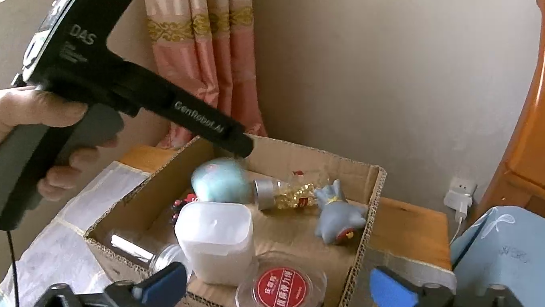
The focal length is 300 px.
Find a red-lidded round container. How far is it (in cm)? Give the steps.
Pixel: (284, 294)
Opposite edges: (250, 277), (321, 305)
Apparent size = √((321 − 250)² + (305 − 277)²) = 76 px
True size ≈ 6.8 cm
Distance from the camera = focal length × true size ÷ apparent size = 300 × 6.8 ÷ 76 = 26.8 cm
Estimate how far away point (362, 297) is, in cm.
30.3
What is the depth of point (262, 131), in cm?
85.3
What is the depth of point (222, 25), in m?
0.59
